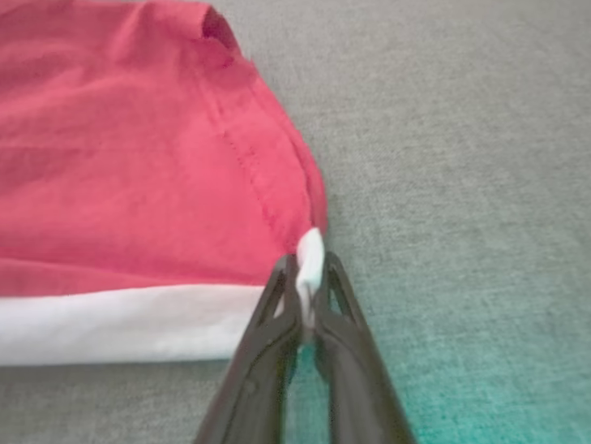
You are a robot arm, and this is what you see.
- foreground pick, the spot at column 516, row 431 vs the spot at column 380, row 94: the spot at column 516, row 431
